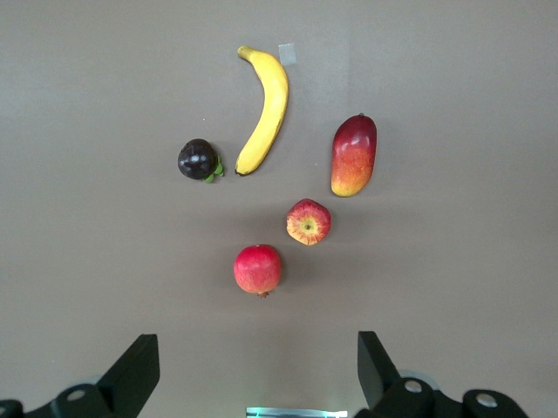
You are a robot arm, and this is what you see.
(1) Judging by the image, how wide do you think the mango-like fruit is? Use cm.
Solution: 5.9
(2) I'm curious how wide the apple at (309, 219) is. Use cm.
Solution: 6.7
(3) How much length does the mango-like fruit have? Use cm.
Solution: 11.6
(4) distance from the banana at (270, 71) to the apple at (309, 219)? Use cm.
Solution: 22.4
